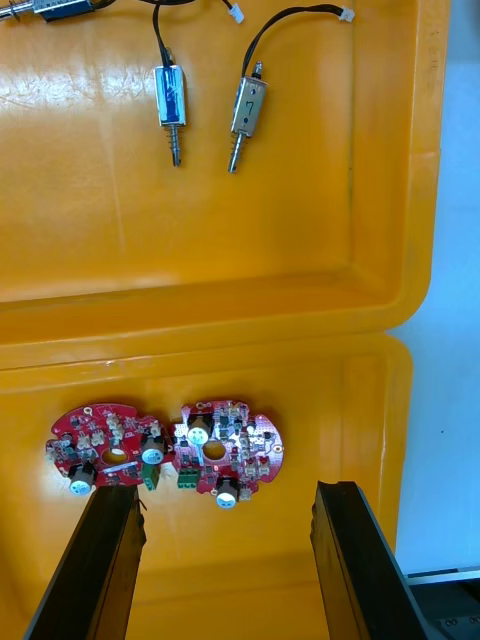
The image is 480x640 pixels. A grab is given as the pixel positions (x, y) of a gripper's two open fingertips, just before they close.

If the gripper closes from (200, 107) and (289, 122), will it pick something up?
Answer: Yes

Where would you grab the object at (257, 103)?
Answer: [[212, 119], [270, 137]]

